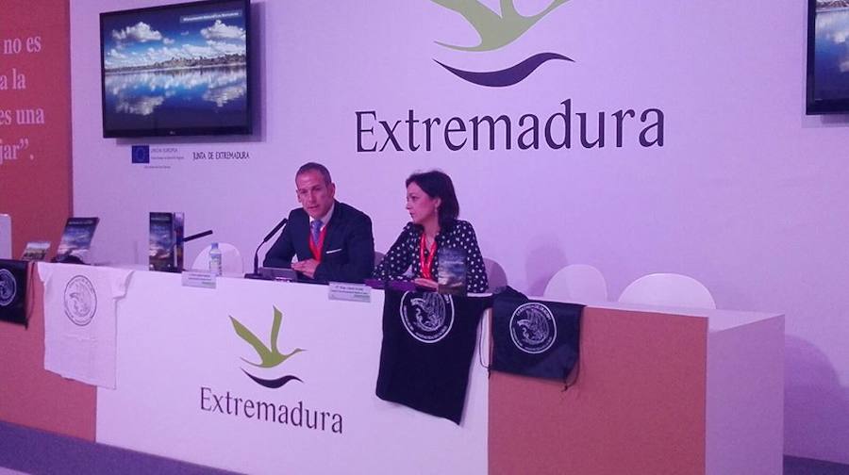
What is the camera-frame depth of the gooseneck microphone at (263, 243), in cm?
376.4
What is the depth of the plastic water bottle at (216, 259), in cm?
371.9
